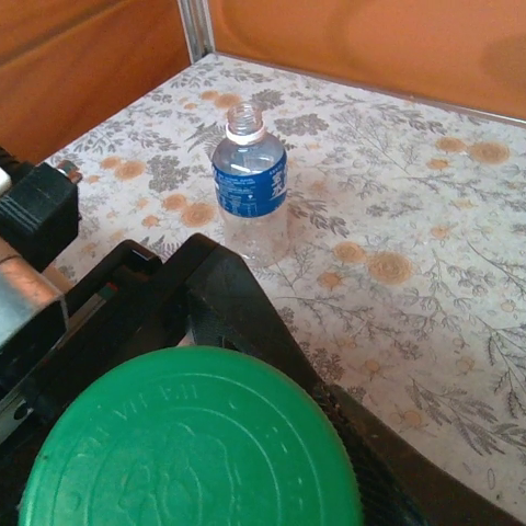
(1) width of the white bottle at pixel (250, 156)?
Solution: The real-world width of the white bottle at pixel (250, 156) is close to 2.3 inches.
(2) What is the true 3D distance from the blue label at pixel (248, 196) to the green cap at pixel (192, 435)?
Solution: The green cap at pixel (192, 435) lies at a distance from the blue label at pixel (248, 196) of about 12.0 inches.
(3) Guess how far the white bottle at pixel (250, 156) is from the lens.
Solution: In camera coordinates, the white bottle at pixel (250, 156) has a depth of 13.4 inches.
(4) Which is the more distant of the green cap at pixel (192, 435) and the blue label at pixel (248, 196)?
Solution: Seen from the camera, of the green cap at pixel (192, 435) and the blue label at pixel (248, 196) the further one is the blue label.
